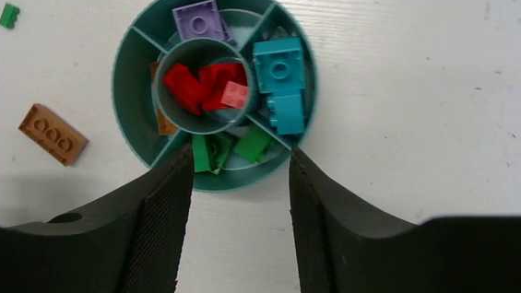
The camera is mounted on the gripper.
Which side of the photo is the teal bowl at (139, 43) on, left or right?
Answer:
left
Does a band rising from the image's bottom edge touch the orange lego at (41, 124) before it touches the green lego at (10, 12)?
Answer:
yes
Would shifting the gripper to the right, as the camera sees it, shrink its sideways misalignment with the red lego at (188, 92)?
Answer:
no
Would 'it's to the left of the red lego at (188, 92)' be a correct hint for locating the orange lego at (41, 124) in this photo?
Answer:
yes
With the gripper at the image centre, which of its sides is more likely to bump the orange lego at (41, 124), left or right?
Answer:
left
